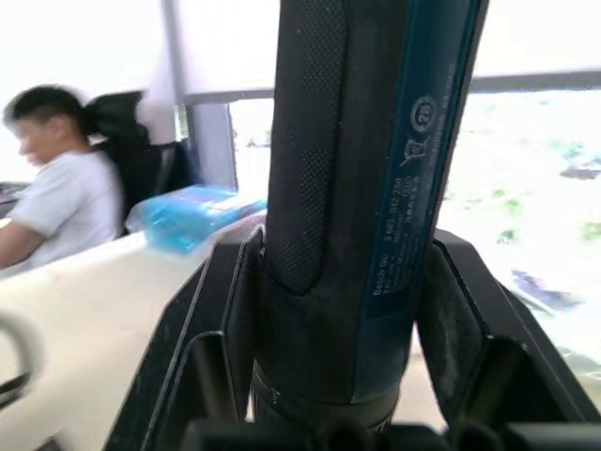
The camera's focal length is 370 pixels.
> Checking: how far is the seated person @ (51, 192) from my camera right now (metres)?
0.908
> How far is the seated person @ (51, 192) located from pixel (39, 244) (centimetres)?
13.4
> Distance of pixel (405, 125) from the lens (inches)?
2.3
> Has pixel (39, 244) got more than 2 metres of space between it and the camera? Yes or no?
no
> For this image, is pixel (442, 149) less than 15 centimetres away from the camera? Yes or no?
yes
